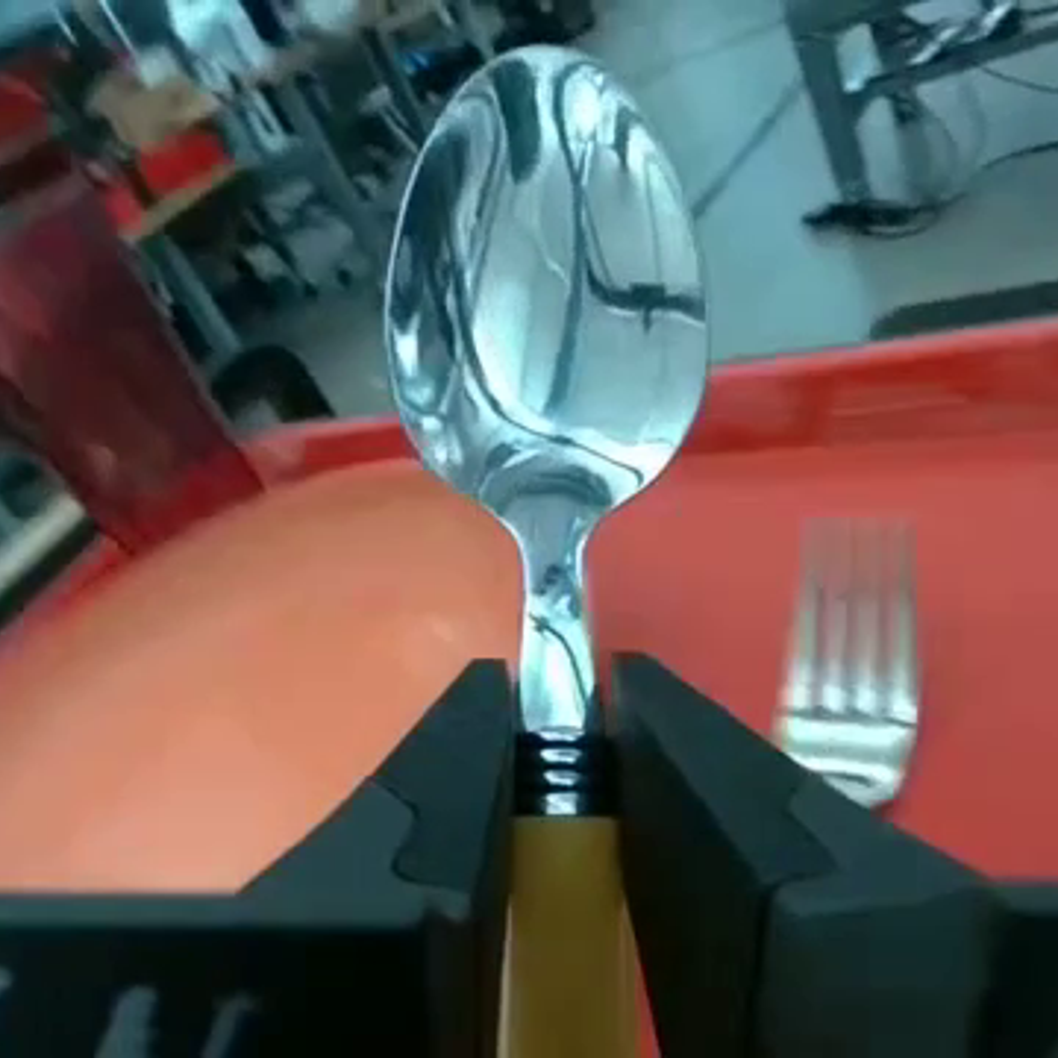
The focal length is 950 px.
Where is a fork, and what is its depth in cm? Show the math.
Location: (853, 683)
Edge pixels: (785, 650), (922, 669)
Span in the image = sqrt((922 - 785)^2 + (669 - 650)^2) = 138 px
Real span: about 2.9 cm
Depth = focal length * real span / span in the image = 950 * 2.9 / 138 = 20.0 cm
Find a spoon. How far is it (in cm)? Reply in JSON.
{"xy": [553, 280], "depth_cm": 11.7}
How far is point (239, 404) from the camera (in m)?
0.512
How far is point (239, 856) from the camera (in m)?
0.247
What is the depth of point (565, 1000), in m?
0.089
